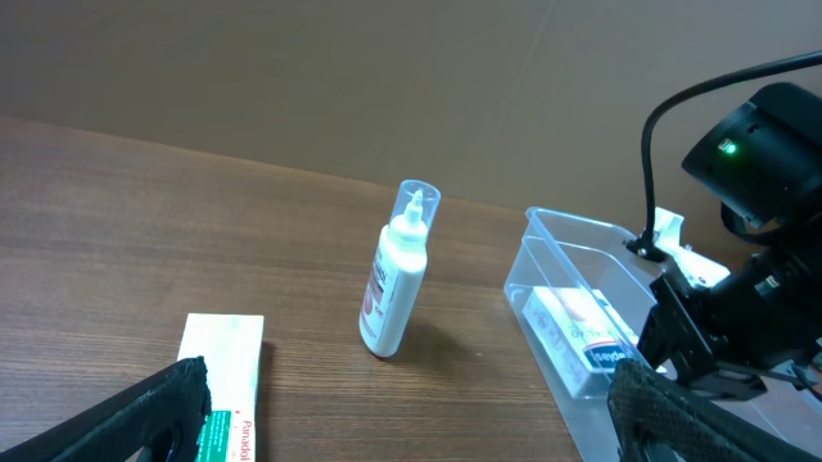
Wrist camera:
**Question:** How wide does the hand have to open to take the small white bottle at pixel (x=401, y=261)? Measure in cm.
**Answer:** Maybe 3.7 centimetres.

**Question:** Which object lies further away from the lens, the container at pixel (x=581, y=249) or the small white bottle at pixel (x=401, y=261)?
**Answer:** the container

